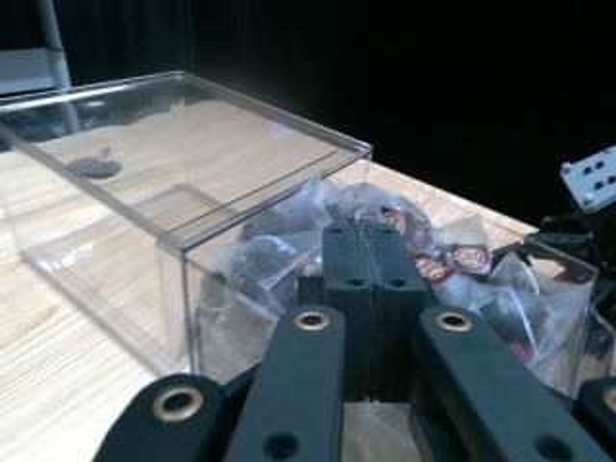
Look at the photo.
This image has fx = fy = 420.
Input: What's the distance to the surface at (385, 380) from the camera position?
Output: roughly 8 centimeters
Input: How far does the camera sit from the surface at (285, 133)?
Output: roughly 30 centimeters
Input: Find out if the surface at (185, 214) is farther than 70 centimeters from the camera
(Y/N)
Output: N
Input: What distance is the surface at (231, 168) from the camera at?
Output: roughly 35 centimeters
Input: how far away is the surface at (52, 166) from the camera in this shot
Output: roughly 21 centimeters
